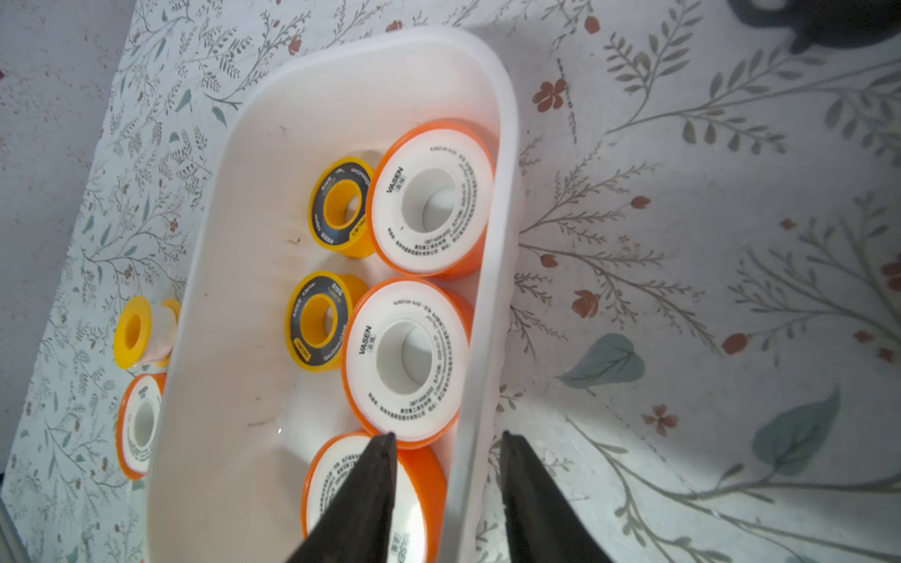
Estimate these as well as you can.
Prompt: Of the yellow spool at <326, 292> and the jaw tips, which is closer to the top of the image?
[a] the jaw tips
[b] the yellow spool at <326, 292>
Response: [b]

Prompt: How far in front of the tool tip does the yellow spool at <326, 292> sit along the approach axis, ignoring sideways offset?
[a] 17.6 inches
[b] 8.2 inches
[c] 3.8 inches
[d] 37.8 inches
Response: [c]

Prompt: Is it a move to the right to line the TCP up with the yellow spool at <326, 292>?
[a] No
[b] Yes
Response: [a]

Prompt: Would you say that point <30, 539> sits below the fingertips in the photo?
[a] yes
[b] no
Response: [a]

